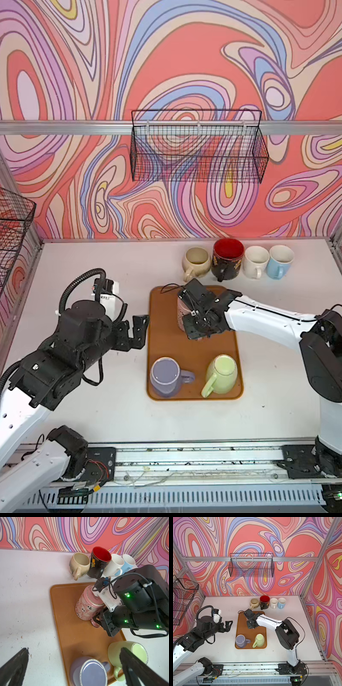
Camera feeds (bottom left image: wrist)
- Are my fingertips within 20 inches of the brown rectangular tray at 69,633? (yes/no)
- yes
